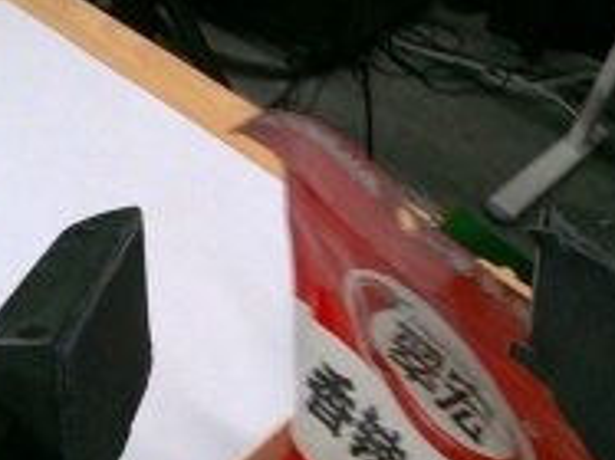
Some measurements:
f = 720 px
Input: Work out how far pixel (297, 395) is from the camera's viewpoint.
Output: about 297 mm
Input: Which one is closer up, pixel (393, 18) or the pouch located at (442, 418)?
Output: the pouch located at (442, 418)
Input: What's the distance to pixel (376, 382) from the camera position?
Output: about 259 mm
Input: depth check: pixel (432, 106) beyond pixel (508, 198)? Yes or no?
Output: yes
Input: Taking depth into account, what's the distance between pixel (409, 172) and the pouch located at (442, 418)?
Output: about 1445 mm
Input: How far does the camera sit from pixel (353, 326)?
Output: about 256 mm
